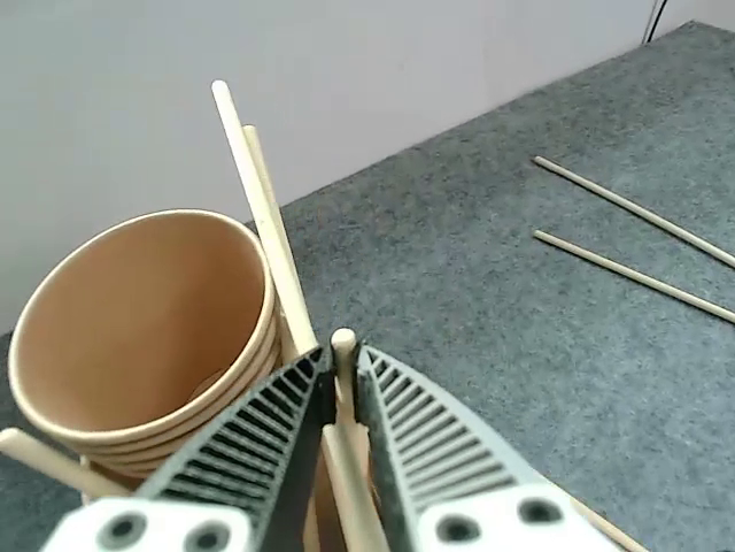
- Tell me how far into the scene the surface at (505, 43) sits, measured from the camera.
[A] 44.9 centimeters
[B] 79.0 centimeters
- A
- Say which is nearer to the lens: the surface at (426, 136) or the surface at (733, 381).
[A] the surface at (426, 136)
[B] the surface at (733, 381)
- B
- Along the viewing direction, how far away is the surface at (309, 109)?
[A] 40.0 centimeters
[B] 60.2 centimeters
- A
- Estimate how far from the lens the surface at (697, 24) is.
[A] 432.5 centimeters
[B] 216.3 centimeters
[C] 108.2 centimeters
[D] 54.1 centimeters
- D
